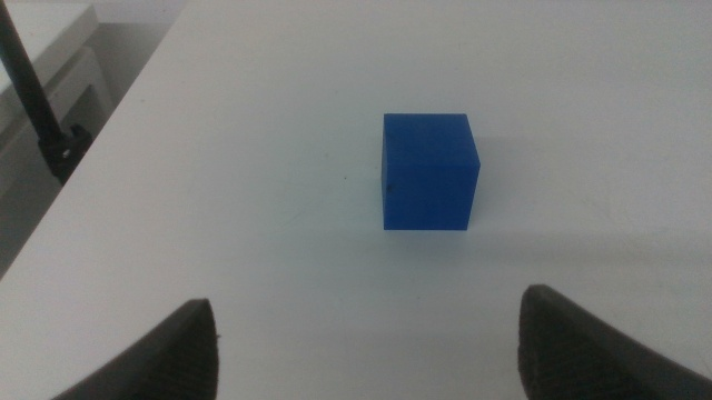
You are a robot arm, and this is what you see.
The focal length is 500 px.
Is the blue cube sitting left or right of the fingertips?
=> Right
how far left-right is the dark pole relative to the hand
Measure in inches.
=> Left 10.8 inches
In the direction the fingers point, how far is the dark pole ahead of the jaws? Measure in inches.
=> 13.0 inches
In gripper-forward terms, how far away is the blue cube from the tips? Measure in inches.
=> 5.7 inches
